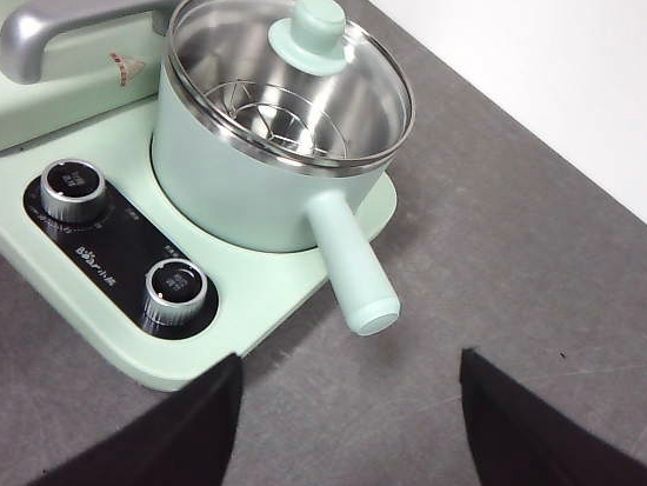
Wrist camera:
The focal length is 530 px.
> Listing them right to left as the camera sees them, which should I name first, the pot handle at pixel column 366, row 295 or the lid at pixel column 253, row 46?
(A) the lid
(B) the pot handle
B
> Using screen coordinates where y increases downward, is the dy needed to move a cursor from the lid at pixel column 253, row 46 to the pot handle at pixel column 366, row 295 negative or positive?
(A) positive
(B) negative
A
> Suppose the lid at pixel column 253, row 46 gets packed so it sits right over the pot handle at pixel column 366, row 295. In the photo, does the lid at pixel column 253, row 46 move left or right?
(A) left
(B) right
B
